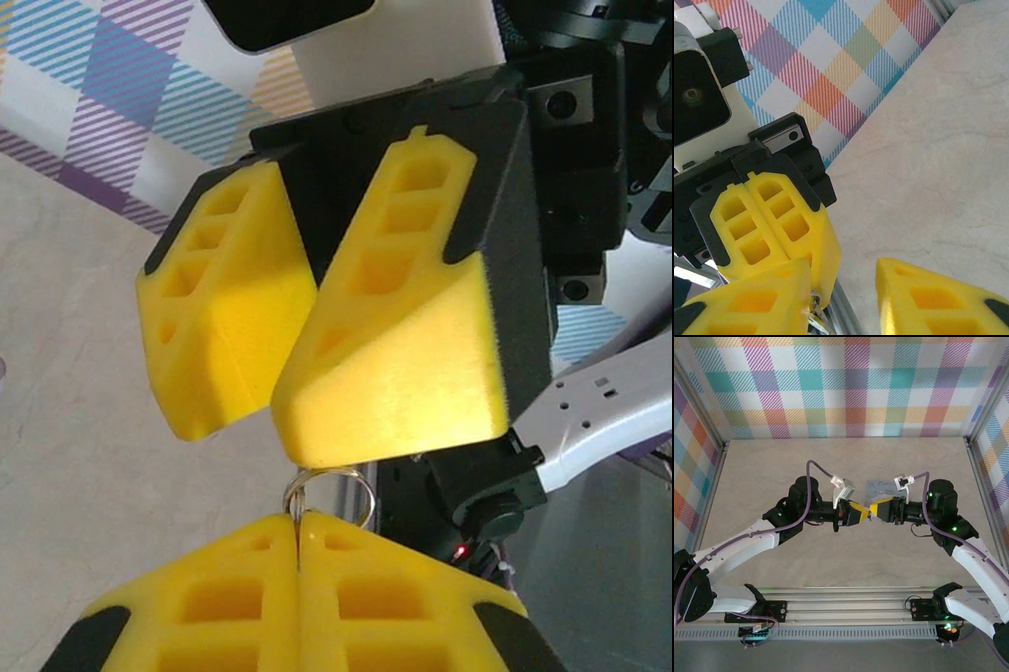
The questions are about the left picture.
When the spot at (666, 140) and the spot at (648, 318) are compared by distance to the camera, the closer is the spot at (666, 140).
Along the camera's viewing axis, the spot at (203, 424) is 4 inches out.
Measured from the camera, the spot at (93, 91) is 24 inches away.
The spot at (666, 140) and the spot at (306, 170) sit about 5 inches from each other.
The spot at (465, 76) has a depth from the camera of 5 inches.
